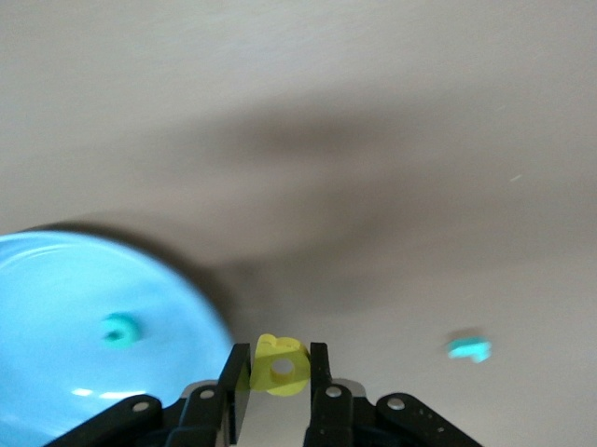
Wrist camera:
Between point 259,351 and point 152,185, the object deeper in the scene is point 152,185.
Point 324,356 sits 15 cm from the camera.
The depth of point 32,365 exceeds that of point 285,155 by 5 cm.
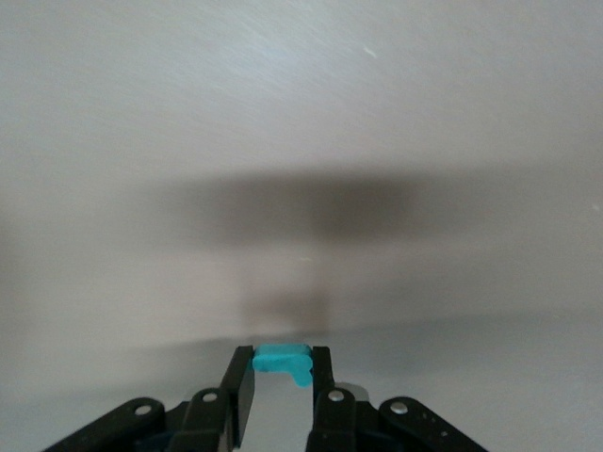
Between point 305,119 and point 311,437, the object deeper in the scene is point 305,119.
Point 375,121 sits 14 cm from the camera.
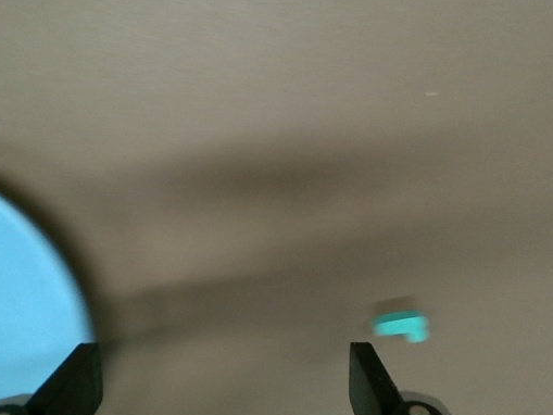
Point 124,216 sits 21 cm from the camera.
